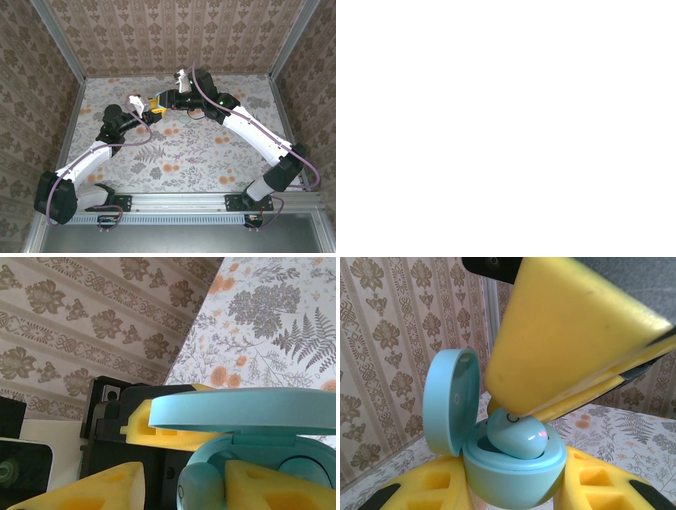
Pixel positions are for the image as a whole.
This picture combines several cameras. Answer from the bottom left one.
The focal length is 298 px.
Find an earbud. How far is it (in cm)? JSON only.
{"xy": [201, 498], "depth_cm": 8.6}
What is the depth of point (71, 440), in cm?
14.7
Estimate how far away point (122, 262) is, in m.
0.629
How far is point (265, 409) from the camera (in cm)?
6.4
